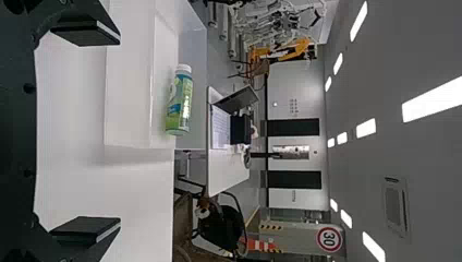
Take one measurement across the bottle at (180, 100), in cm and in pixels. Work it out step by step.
True span ≈ 5.1 cm
Edges: (170, 99), (190, 101)
Span in the image = sqrt((190 - 170)^2 + (101 - 99)^2) = 20 px
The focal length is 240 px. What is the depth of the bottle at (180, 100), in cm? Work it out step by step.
Depth = focal length * true span / span in the image = 240 * 5.1 / 20 = 61.2 cm
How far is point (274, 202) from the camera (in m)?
7.428
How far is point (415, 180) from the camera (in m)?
2.973
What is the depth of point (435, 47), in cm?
260.4
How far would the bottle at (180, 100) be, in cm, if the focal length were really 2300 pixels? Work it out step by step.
Depth = focal length * true span / span in the image = 2300 * 5.1 / 20 = 586.5 cm
